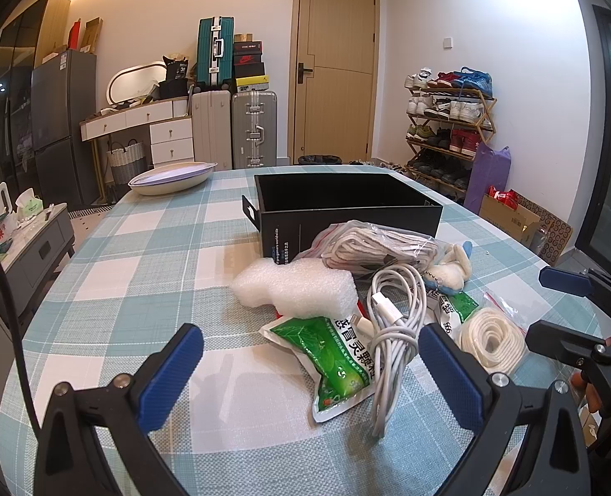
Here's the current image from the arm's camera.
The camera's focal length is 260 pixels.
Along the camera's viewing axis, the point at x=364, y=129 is 252.2 centimetres out.
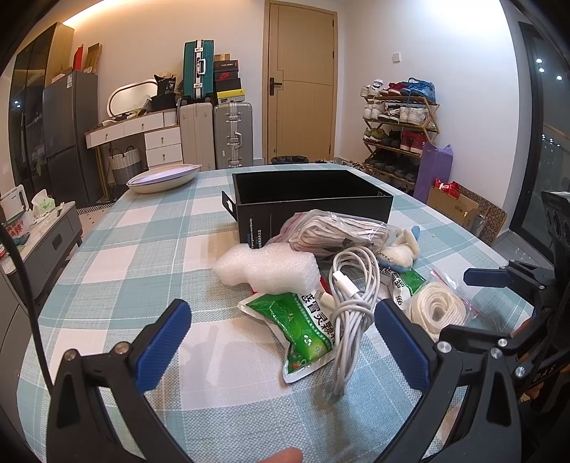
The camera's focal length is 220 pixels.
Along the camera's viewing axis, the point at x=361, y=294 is 15.4 centimetres out.
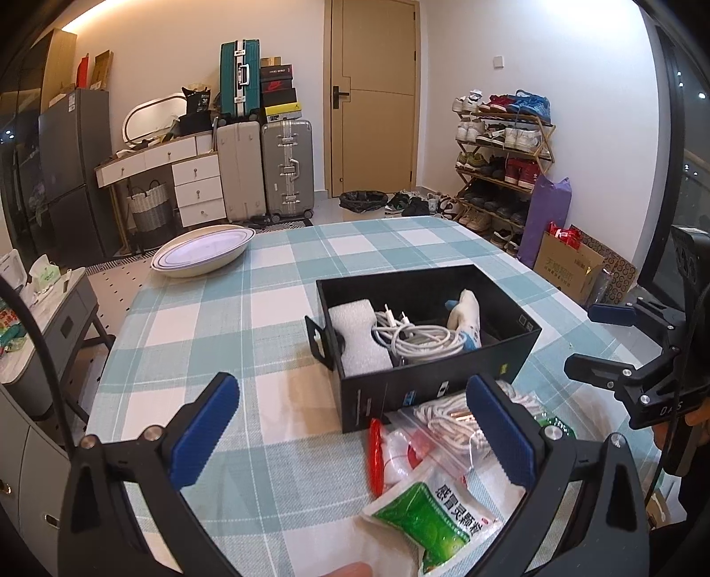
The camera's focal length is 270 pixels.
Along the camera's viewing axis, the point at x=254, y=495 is 14.9 centimetres out.
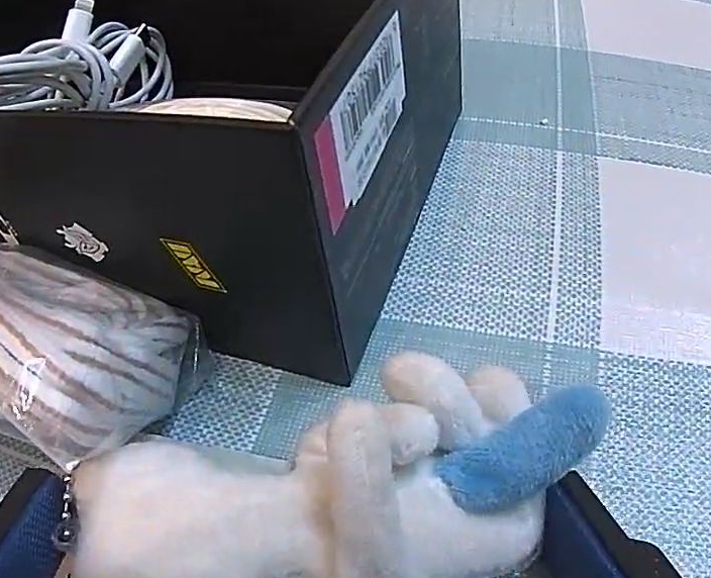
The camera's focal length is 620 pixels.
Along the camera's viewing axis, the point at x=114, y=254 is 13.8 centimetres out.
